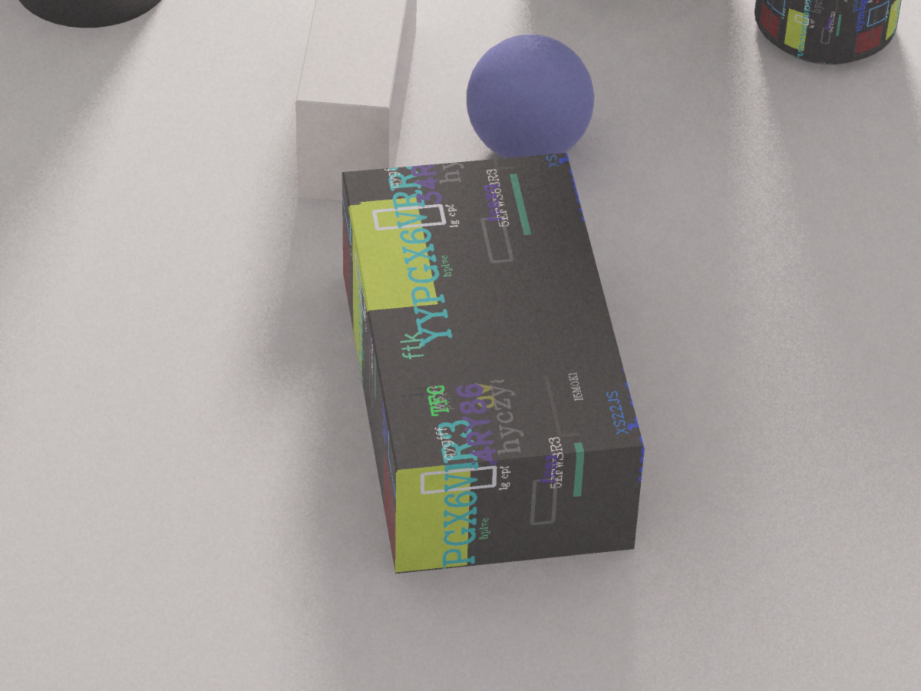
Prompt: Camera-to-ball at <529, 97> range in feet? Return JSON.
Response: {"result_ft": 4.0}

Prompt: Would you mind estimating how wide the box at <488, 364> is in feet? Return JSON.
Response: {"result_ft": 0.3}

Prompt: How far away does the block at <351, 90> sit from the point where this was shot in feet? Return JSON.
Response: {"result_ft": 4.0}

